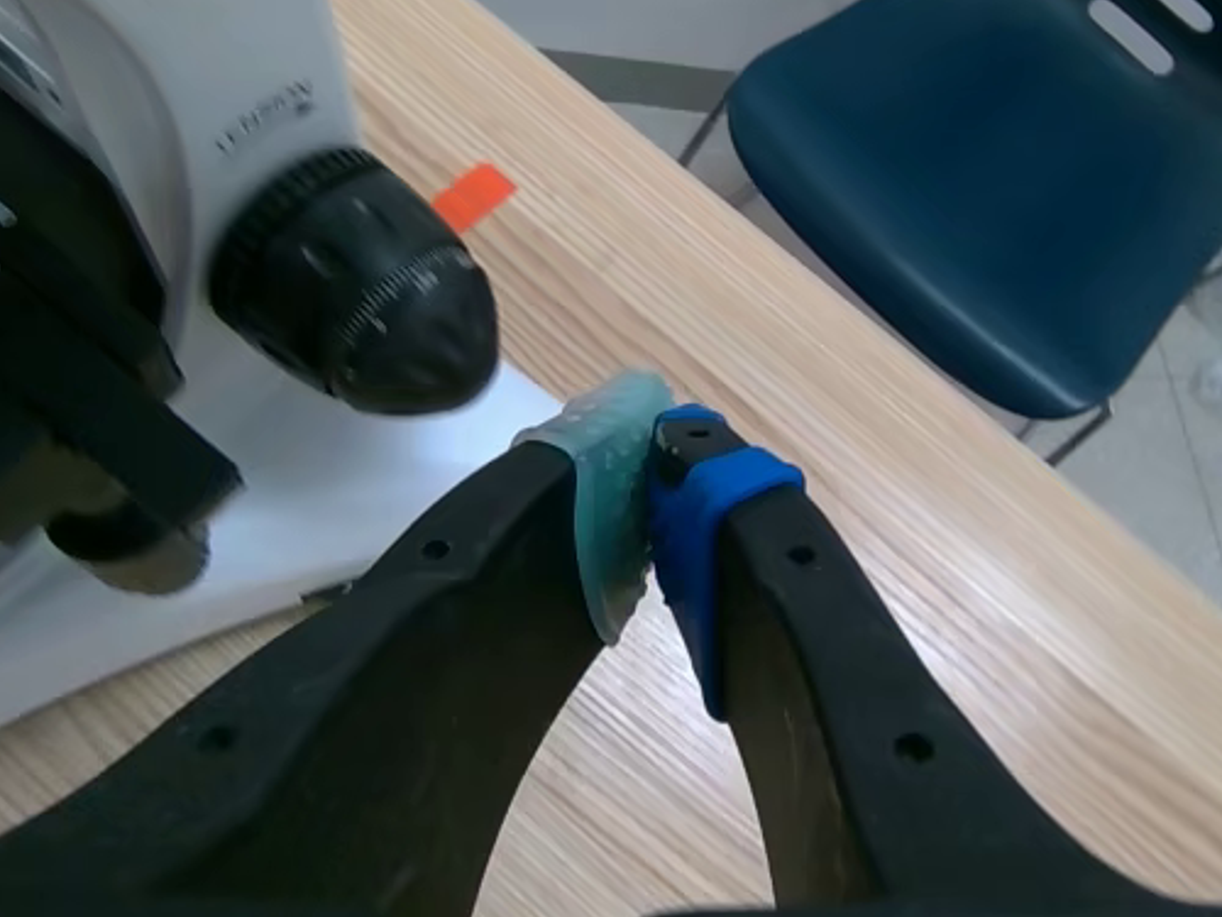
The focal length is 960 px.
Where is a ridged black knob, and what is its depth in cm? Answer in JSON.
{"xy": [340, 275], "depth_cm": 21.1}
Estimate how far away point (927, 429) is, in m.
0.416
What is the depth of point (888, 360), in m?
0.425
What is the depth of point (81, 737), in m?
0.288
